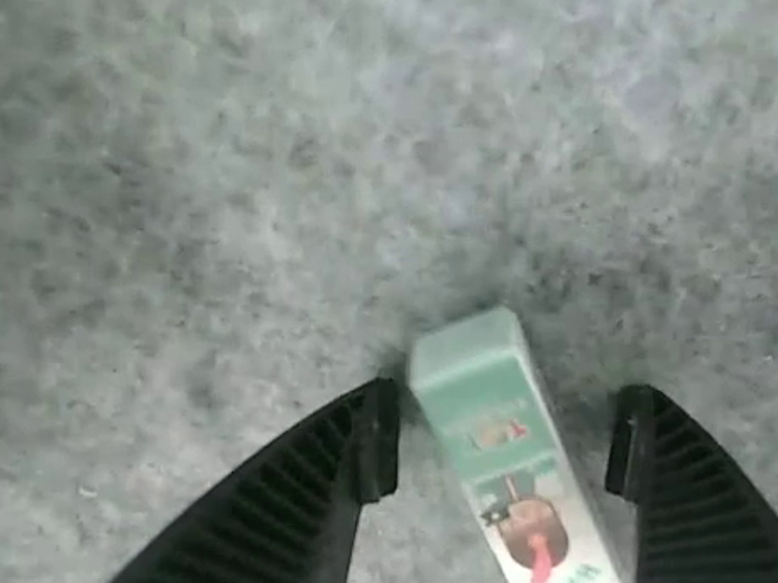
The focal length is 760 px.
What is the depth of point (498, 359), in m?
0.10
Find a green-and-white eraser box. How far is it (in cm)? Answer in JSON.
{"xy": [472, 374], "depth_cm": 9.9}
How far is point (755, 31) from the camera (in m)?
0.10
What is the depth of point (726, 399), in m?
0.12
